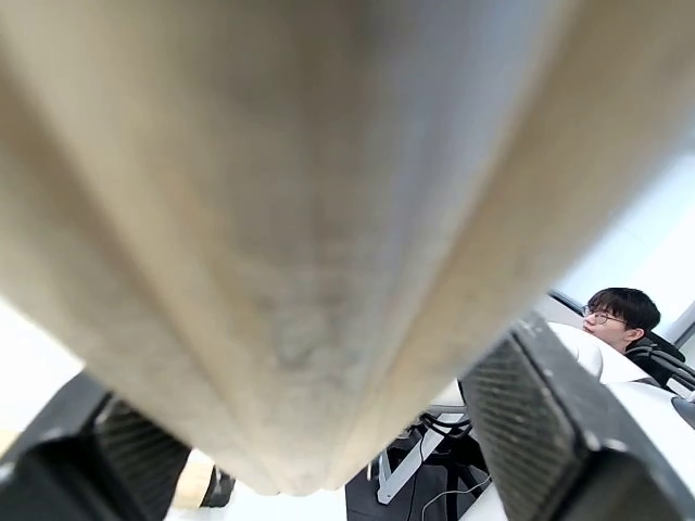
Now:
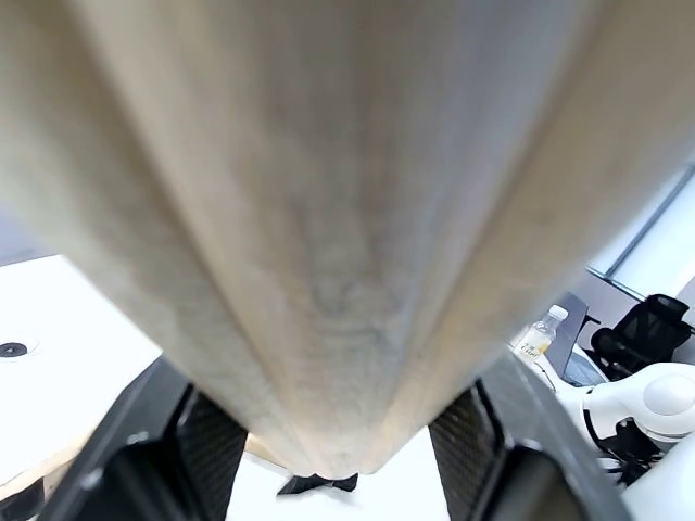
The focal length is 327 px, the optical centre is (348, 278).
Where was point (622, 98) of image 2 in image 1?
out of view
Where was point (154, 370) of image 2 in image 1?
on the gripper
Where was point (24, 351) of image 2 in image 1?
out of view
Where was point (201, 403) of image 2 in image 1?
on the gripper
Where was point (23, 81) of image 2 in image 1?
out of view
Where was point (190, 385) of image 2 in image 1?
on the gripper
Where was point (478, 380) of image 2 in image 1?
on the gripper
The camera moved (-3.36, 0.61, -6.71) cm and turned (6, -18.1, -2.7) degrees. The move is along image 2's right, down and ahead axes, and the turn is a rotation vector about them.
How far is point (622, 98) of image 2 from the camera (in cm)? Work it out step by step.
Match in image 1: out of view, so can't triangulate
Depth by eye ~ 3.2 cm
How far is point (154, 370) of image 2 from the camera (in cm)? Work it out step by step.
Match in image 1: it moves with the camera, so can't triangulate
Depth by eye ~ 6.3 cm
